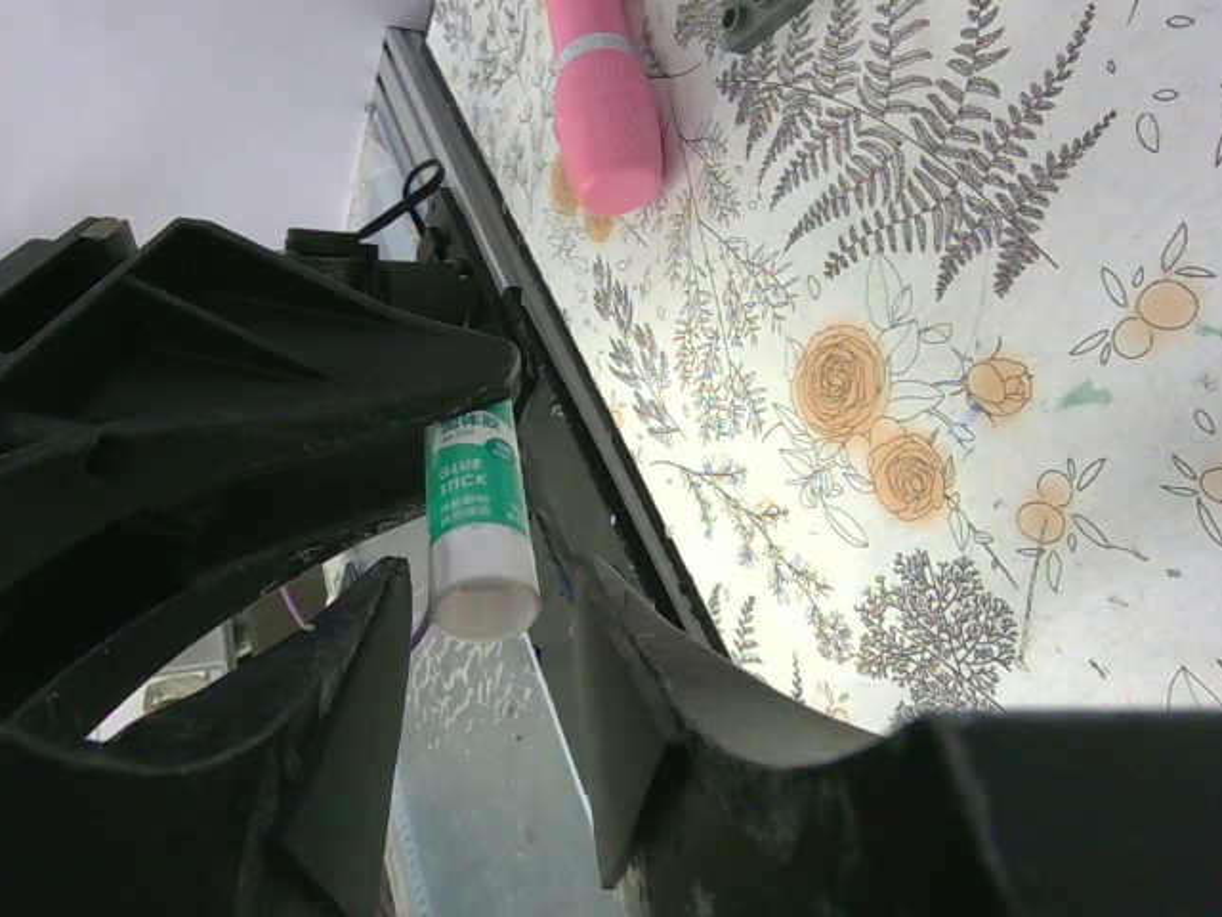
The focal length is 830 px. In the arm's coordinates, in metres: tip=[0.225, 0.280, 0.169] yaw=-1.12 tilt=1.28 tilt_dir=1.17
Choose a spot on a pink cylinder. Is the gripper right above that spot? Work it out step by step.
Pink cylinder: at (608, 125)
Going straight down, the gripper lands at: (519, 566)
Gap right in the picture ≈ -0.163 m, ignoring height (the point only appears right of the landing spot because of the viewpoint)
Gap up in the picture ≈ 0.145 m
Picture right, in the arm's axes = (cos(yaw), sin(yaw)) = (cos(-1.12), sin(-1.12)) = (0.436, -0.900)
Picture up, in the arm's axes = (-sin(yaw), cos(yaw)) = (0.900, 0.436)
Move = gap right × picture right + gap up × picture up = -0.163 × (0.436, -0.900) + 0.145 × (0.900, 0.436) = (0.059, 0.210) m
New position = tip + move = (0.225, 0.280) + (0.059, 0.210) = (0.284, 0.490) m
Distance to move = √(0.059² + 0.210²) = 0.218 m
Lined up (within 0.02 m)? 0.218 ≥ 0.02, so no
